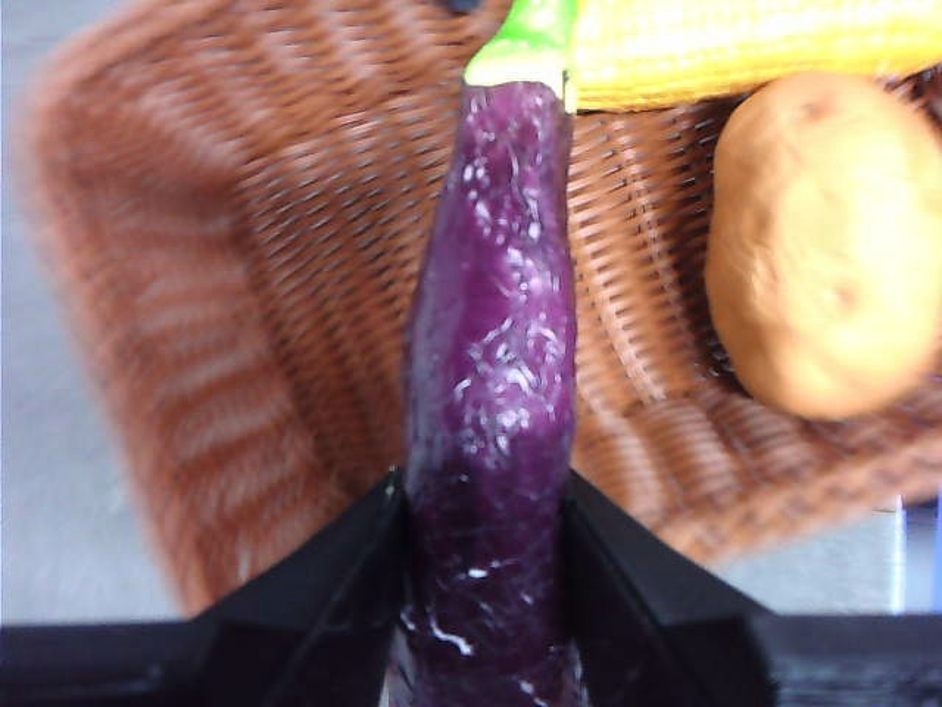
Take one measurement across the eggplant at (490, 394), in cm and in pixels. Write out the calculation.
Real size ≈ 2.6 cm
Edge pixels: (405, 394), (574, 394)
Size in pixels = 574 - 405 = 169 px
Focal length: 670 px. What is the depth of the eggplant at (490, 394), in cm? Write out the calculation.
Depth = focal length · real size / size in pixels = 670 · 2.6 / 169 = 10.3 cm
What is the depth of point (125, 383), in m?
0.20
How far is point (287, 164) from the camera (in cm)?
25.3
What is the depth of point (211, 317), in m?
0.23
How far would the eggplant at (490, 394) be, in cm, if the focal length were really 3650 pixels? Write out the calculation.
Depth = focal length · real size / size in pixels = 3650 · 2.6 / 169 = 56.2 cm
